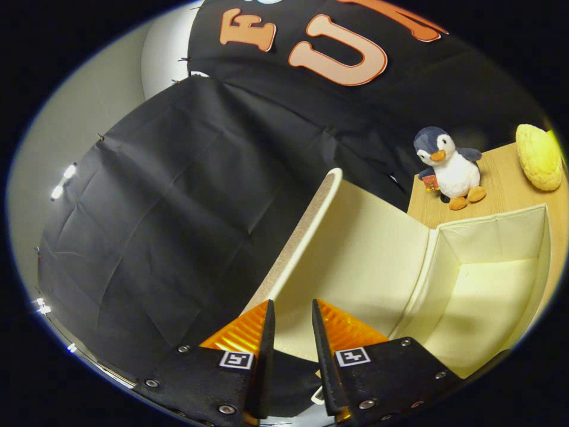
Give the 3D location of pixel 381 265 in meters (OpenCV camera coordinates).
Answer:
(0.108, 0.066, 0.192)

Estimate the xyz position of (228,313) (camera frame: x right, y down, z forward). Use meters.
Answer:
(-0.231, 0.457, 0.666)

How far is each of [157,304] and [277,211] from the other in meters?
0.704

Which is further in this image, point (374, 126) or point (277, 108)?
point (277, 108)

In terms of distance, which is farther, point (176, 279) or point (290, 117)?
point (290, 117)

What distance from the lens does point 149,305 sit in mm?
603

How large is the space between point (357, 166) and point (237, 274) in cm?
73.9

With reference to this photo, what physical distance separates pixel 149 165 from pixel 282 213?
0.673 meters

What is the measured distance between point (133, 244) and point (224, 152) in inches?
24.34

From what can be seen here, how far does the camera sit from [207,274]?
27.18 inches

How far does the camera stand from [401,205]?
2.733 feet

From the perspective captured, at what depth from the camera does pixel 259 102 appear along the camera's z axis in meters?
0.792

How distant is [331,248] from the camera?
18.1 cm

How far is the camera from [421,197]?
0.544m

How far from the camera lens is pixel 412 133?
22.50 inches

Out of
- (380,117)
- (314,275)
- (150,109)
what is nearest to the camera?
(314,275)

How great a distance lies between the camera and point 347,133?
0.765 metres

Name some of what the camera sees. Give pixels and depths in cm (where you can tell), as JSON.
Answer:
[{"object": "box", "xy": [489, 284]}, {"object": "desk", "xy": [510, 187]}, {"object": "lid", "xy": [356, 249], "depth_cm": 18.8}, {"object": "yellow plush", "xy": [540, 157]}, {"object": "pale wall", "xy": [83, 112]}, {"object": "plush penguin", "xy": [451, 169], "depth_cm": 31.9}]
